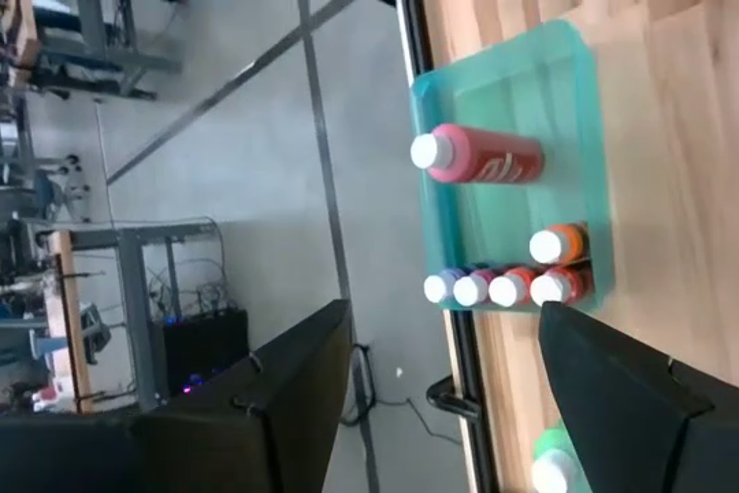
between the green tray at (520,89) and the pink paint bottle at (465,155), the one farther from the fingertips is the green tray.
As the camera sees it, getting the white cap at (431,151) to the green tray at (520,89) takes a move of 100 mm right, 92 mm up and 118 mm forward.
